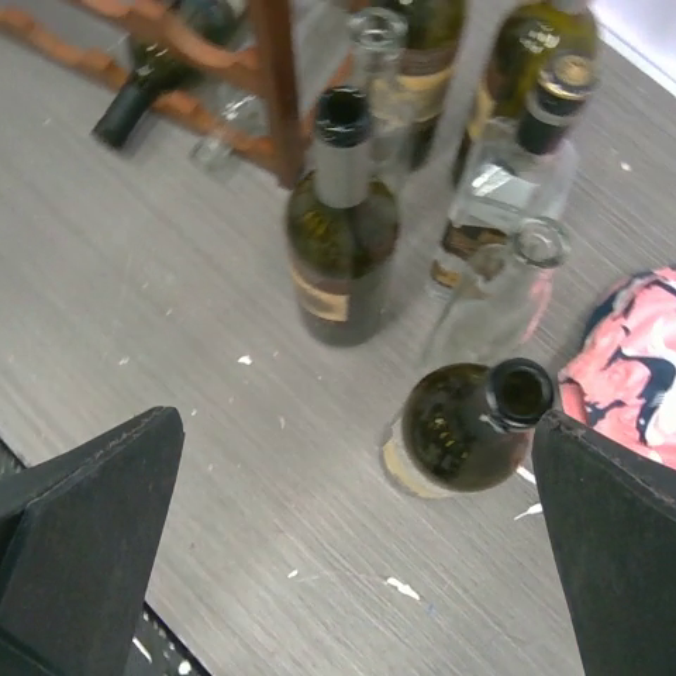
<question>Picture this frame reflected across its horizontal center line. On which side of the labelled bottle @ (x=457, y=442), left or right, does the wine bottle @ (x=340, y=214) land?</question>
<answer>Left.</answer>
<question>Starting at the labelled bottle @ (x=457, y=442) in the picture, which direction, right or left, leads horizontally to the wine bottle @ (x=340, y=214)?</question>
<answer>Left.</answer>
